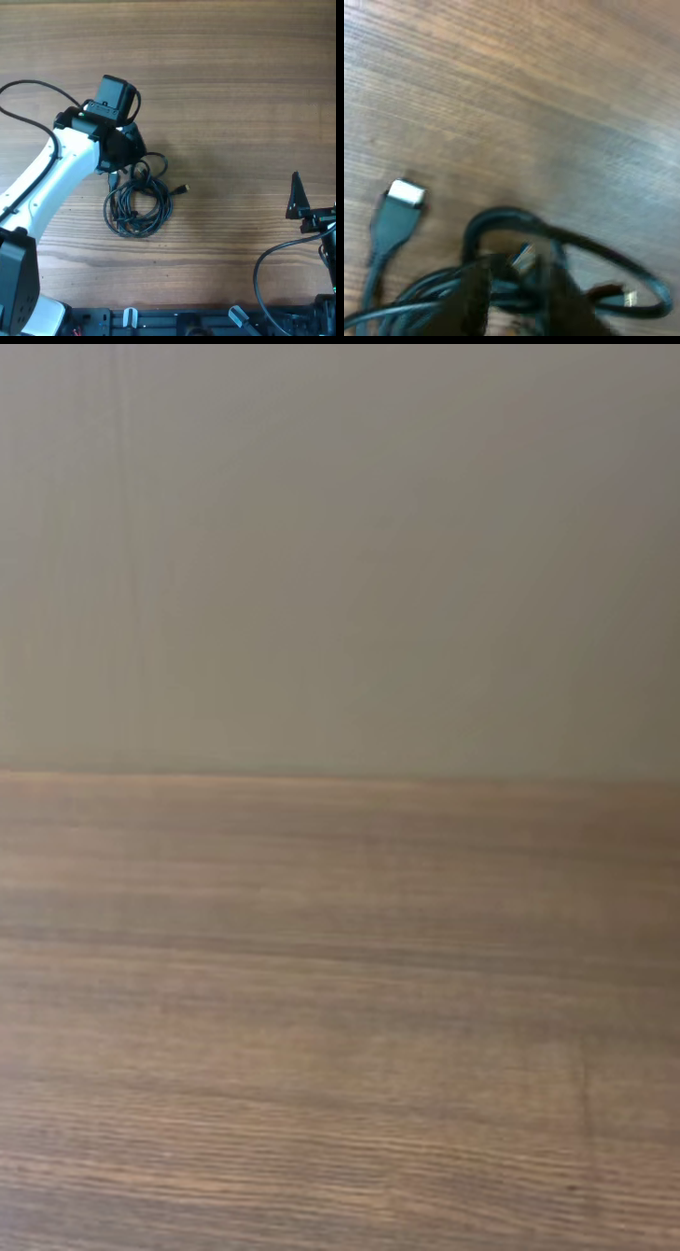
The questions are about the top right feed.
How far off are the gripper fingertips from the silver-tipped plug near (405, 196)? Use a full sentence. Measured from the fingertips, the silver-tipped plug near (405, 196) is 3.4 inches away.
